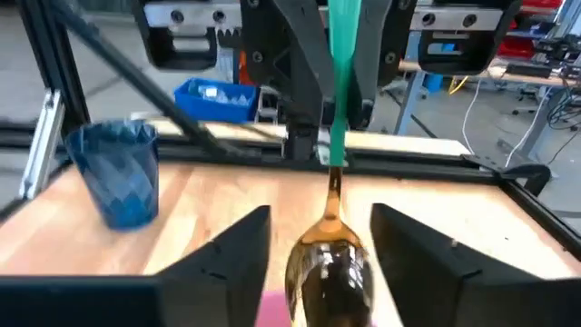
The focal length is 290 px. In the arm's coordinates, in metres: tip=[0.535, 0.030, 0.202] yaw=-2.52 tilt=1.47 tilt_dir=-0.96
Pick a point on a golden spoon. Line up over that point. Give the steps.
Golden spoon: at (328, 267)
Going straight down, the gripper lands at: (320, 214)
Gap right in the picture ≈ 0.000 m
Gap up in the picture ≈ -0.024 m
Picture right, in the arm's axes = (cos(yaw), sin(yaw)) = (cos(-2.52), sin(-2.52)) = (-0.813, -0.582)
Picture up, in the arm's axes = (-sin(yaw), cos(yaw)) = (0.582, -0.813)
Move = gap right × picture right + gap up × picture up = 0.000 × (-0.813, -0.582) + (-0.024) × (0.582, -0.813) = (-0.014, 0.020) m
Target = tip + move = (0.535, 0.030) + (-0.014, 0.020) = (0.521, 0.050) m
Distance to move = √((-0.014)² + 0.020²) = 0.024 m
Lined up to begin with (within 0.02 m)? 0.024 ≥ 0.02, so no
